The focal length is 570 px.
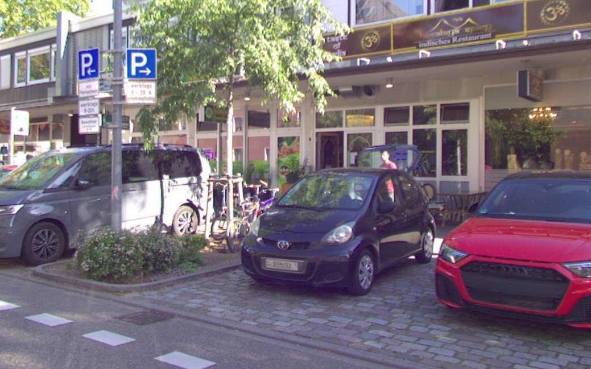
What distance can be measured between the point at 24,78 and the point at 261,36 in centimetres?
2090

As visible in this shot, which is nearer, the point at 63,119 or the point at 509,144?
the point at 509,144

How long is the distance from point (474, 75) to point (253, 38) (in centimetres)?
627

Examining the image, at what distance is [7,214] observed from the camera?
27.4 ft

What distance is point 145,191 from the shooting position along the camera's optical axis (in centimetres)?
1033

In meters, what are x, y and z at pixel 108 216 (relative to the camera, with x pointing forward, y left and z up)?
(9.61, 3.24, -0.54)

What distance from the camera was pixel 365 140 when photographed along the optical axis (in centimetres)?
1532

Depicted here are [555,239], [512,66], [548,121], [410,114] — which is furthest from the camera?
[548,121]

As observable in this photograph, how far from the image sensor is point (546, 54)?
1121 cm

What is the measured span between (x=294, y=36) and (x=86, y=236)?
512 cm

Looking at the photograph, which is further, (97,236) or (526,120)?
(526,120)

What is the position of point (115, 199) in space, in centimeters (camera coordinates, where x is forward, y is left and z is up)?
(973, 316, -26)

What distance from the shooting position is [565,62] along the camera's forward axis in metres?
12.1

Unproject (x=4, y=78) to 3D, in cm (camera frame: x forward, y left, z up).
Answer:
(2620, 1405, 498)

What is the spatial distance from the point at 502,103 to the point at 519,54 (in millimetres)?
2357

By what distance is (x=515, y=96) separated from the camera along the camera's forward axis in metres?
13.2

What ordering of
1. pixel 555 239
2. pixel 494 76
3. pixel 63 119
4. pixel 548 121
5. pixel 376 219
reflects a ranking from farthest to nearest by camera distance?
1. pixel 63 119
2. pixel 548 121
3. pixel 494 76
4. pixel 376 219
5. pixel 555 239

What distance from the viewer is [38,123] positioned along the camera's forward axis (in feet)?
80.0

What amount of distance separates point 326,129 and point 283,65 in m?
5.87

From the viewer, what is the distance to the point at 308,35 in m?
10.5

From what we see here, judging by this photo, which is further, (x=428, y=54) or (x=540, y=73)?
(x=428, y=54)

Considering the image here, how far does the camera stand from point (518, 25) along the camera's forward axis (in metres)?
11.1

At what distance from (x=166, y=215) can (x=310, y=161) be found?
20.3 feet
